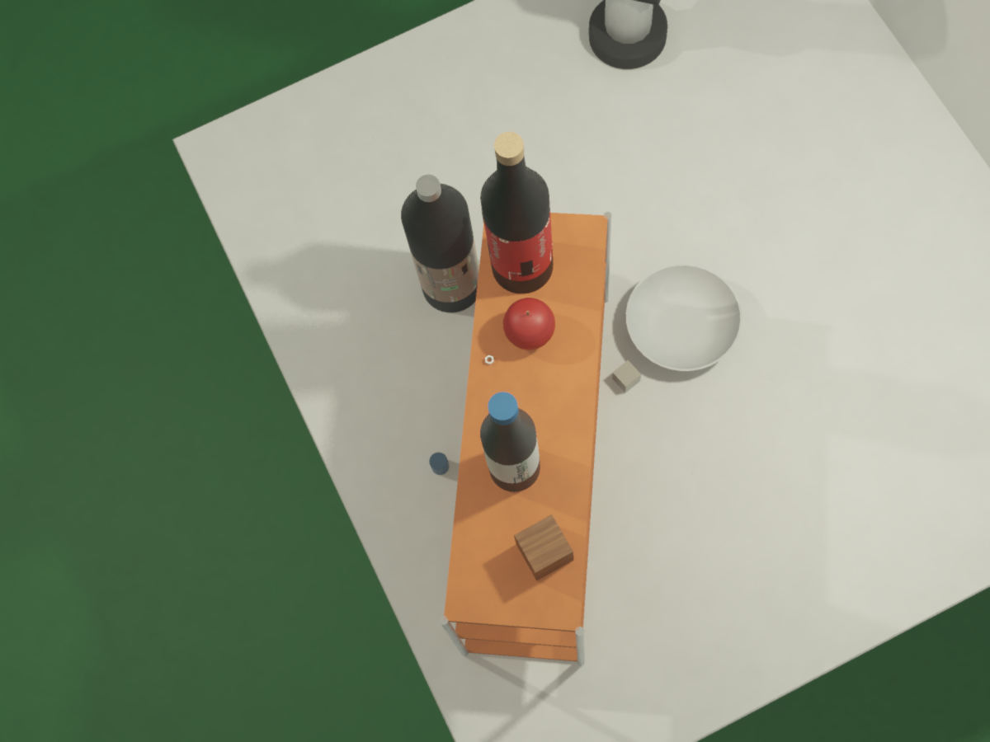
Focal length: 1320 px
Tell me how far into the scene the cylinder at column 439, row 463 sits, measured from the camera.
1.80 m
how far apart the cylinder at column 439, row 463 and the block at column 544, row 547
0.37 m
Seen from the camera, which is farther off, the bottle at column 441, row 244 or the block at column 544, row 547?
the bottle
How far is the bottle at column 441, row 244 located from point column 329, row 549?
0.98 m
How far from the camera would you say point column 467, row 284 is?
1.84 m
How far off is point column 78, row 4 from whoever took this picture?
2.95 m
